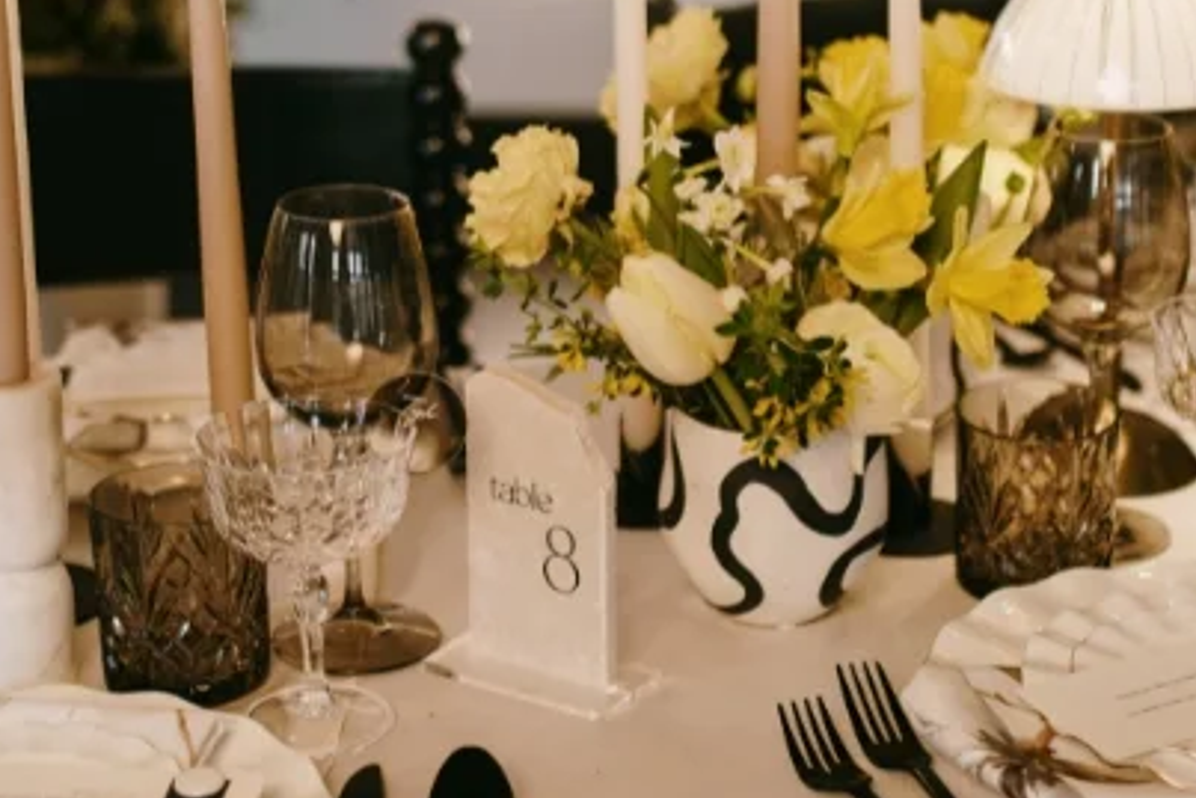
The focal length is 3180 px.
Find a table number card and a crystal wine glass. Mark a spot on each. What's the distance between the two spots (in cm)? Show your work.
Table number card: at (538, 553), depth ~ 135.3 cm
Crystal wine glass: at (345, 363), depth ~ 139.0 cm
Gap in the image plane ~ 11.6 cm
Depth gap = 139.0 - 135.3 = 3.7 cm
Straight-line distance = sqrt(gap in the image plane**2 + depth gap**2) = sqrt(11.6**2 + 3.7**2) = 12.2 cm
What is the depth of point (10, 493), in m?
1.30
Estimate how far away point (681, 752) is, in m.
1.30
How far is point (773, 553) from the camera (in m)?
1.39
